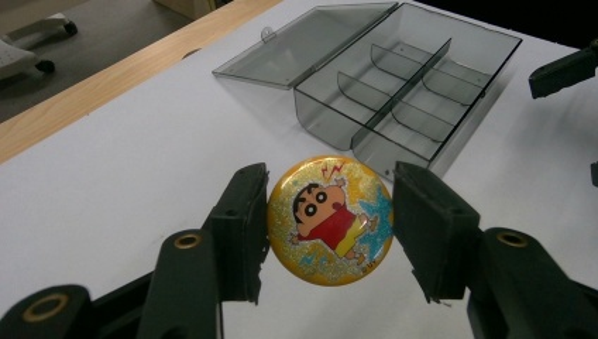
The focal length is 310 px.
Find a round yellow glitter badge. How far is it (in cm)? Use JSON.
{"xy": [329, 202], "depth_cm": 8.9}
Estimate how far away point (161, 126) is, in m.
0.293
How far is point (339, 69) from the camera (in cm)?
29.0
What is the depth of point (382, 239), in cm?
9.0
